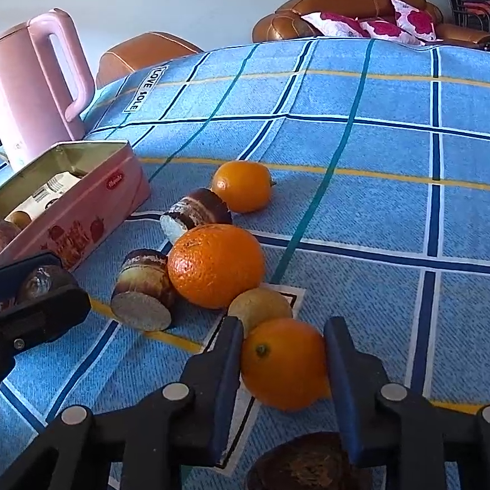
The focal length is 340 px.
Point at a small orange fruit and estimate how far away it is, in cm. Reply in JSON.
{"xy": [216, 262], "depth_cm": 14.7}
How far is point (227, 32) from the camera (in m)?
2.20
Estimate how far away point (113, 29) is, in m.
1.75
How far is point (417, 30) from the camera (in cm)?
228.8
